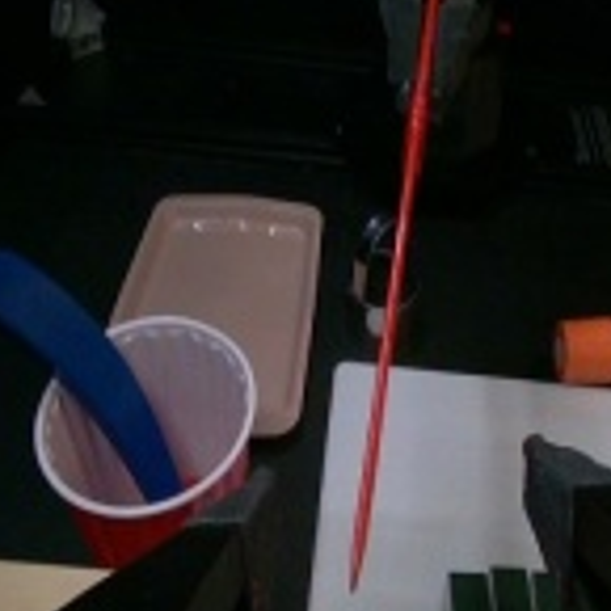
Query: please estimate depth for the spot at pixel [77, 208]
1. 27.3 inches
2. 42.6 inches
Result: 1.
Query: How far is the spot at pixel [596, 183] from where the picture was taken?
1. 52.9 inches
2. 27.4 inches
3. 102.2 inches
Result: 2.
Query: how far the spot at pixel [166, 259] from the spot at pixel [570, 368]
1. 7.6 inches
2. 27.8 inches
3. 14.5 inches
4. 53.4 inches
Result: 3.
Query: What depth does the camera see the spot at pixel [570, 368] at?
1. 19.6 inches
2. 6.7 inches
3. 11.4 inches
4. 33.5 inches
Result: 1.
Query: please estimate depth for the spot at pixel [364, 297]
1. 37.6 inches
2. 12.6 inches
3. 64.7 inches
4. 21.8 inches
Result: 4.
